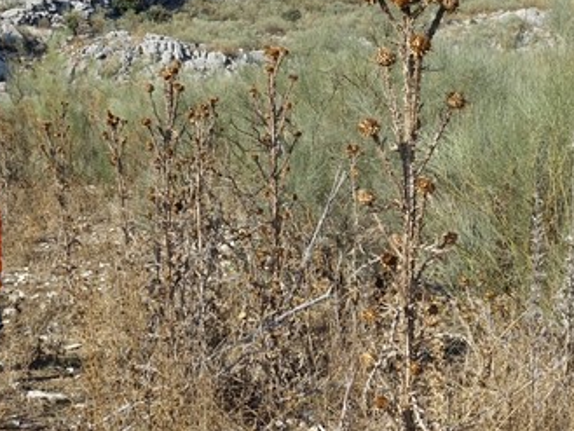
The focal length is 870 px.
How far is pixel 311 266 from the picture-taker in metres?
4.88

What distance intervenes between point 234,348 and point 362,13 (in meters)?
15.9

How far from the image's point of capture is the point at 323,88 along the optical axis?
824cm

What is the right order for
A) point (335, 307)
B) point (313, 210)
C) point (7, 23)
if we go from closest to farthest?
point (335, 307) → point (313, 210) → point (7, 23)

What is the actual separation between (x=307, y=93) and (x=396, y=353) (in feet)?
20.6

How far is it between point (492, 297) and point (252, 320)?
4.48 feet

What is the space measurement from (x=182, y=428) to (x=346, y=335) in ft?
3.97

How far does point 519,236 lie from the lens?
4996mm

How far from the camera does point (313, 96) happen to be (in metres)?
8.24

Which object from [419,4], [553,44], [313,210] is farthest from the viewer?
[553,44]

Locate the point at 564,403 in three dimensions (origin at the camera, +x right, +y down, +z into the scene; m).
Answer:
(1.14, 0.78, 3.58)

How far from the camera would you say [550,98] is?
5641 mm

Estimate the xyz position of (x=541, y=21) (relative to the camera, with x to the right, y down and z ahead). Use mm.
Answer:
(3598, -2716, 12749)

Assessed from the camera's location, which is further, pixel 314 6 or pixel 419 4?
pixel 314 6

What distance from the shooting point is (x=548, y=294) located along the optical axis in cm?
467

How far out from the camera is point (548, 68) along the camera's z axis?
21.4 ft

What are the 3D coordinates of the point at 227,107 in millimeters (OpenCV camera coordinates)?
(-601, -1071, 8824)

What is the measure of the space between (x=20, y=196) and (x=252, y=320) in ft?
19.0

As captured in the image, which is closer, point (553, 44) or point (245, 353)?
point (245, 353)

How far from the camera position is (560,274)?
14.8 ft

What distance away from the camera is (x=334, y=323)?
430 cm

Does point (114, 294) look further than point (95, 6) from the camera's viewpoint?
No

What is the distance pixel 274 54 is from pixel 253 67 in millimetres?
6520
